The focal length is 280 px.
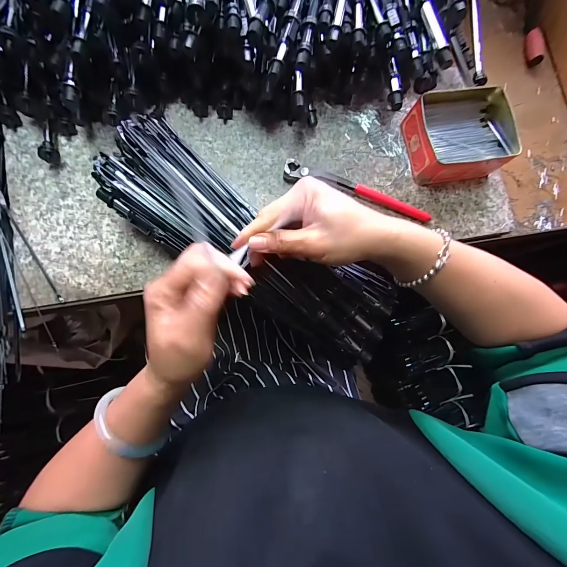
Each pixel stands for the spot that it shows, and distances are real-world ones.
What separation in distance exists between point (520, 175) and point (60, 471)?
2.219ft

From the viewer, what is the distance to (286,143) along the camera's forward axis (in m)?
0.38

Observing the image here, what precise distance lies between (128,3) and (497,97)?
1.434ft

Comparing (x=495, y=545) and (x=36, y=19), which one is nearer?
(x=495, y=545)

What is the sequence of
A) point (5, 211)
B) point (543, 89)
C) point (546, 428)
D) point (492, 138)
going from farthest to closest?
point (543, 89)
point (492, 138)
point (5, 211)
point (546, 428)

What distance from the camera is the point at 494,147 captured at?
1.281ft

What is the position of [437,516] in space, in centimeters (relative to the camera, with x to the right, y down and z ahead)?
(9.3, 14.1, 16.6)

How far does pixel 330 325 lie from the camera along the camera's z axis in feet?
0.93

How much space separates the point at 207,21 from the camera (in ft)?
0.97

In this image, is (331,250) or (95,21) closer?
(331,250)

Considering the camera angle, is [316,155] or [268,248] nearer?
[268,248]

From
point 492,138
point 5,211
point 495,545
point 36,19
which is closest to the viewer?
point 495,545

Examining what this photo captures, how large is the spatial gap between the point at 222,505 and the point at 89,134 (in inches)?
16.65

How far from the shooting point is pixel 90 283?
1.057ft

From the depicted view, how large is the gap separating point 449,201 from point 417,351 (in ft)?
2.20

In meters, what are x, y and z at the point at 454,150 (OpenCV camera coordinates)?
(0.220, -0.170, 0.379)

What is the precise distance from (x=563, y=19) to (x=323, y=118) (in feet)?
1.46

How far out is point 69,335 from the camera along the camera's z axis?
2.252 ft

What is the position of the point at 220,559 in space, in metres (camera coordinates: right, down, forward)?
(-0.038, 0.166, 0.162)

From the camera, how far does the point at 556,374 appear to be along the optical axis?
22.1cm

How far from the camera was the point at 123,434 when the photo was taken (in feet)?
0.73

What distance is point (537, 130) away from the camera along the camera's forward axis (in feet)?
1.53

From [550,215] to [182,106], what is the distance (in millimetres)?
553
